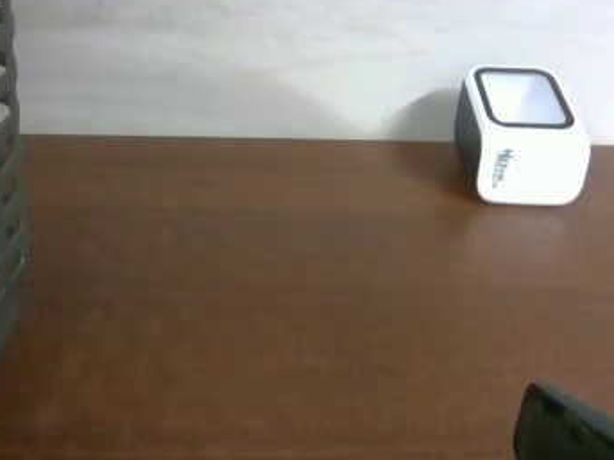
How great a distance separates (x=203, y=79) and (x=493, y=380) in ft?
1.34

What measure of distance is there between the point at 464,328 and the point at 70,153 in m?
0.41

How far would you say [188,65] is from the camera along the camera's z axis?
59.1 cm

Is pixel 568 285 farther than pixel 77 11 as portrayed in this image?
No

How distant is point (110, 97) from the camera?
23.66 inches

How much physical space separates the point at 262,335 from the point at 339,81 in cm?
33.8

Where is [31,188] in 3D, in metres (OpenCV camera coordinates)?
(-0.250, -0.037, 0.499)

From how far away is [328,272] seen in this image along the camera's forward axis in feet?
1.40

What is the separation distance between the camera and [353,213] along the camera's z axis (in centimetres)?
50.5

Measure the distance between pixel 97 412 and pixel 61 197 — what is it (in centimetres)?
24.8

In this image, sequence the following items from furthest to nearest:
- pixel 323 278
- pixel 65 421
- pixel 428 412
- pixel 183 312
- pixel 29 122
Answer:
pixel 29 122 → pixel 323 278 → pixel 183 312 → pixel 428 412 → pixel 65 421

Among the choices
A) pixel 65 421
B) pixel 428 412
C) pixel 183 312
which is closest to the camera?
pixel 65 421

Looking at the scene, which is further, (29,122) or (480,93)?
(29,122)

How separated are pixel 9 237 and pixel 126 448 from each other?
13.1cm

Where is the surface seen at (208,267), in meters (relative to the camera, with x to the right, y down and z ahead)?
(-0.073, 0.027, 0.421)

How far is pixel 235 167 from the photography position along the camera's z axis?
0.56 m

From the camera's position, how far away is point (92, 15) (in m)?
0.56

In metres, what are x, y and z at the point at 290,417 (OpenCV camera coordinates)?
(-0.010, 0.100, 0.313)

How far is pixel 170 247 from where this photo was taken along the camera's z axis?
0.44 meters

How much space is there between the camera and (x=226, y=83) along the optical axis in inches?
23.79

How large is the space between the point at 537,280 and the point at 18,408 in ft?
1.16

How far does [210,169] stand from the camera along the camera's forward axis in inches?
21.87

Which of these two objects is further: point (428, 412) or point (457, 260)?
point (457, 260)
